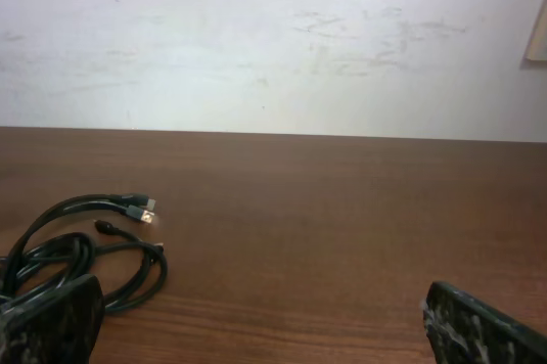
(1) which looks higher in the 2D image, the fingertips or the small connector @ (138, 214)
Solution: The small connector @ (138, 214).
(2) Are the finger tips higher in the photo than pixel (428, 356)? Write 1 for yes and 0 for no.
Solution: 1.
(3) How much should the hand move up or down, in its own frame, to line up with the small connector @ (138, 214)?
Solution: Down by 0.128 metres.
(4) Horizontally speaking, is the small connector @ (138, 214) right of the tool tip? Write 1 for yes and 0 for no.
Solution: 0
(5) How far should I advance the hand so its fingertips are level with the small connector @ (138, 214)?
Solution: 0.264 metres.
